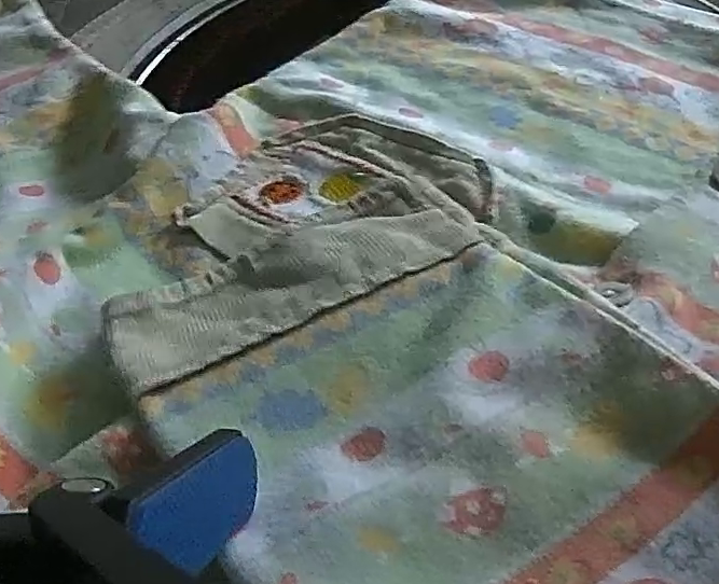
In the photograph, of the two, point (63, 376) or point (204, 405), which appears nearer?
point (204, 405)

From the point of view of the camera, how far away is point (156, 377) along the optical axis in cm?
17.1

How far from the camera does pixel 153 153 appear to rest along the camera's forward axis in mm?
243

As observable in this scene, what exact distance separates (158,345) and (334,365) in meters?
0.040

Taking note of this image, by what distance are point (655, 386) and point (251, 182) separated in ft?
0.453

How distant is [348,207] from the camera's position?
0.221 meters

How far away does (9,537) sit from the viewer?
3.33 inches

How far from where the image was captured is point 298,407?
6.57 inches

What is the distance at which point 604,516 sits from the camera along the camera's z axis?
149mm

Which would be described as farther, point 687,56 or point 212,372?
point 687,56

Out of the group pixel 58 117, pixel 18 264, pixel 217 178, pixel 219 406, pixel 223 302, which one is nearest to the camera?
pixel 219 406

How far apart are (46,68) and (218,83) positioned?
0.258ft

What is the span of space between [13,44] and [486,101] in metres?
0.213

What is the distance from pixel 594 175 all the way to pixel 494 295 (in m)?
0.073

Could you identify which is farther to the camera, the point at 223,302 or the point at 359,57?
the point at 359,57

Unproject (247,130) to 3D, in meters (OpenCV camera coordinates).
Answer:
(-0.038, -0.052, 0.260)

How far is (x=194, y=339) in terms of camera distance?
179mm

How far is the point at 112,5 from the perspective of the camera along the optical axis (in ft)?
1.142

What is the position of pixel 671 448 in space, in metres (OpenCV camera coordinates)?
(0.064, 0.034, 0.156)

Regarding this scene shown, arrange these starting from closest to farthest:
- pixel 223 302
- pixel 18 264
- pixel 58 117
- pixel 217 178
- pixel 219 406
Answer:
pixel 219 406, pixel 223 302, pixel 18 264, pixel 217 178, pixel 58 117

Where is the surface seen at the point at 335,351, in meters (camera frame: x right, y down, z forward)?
(-0.005, 0.013, 0.178)

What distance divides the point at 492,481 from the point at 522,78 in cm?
16.9

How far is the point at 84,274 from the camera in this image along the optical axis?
22.1 cm
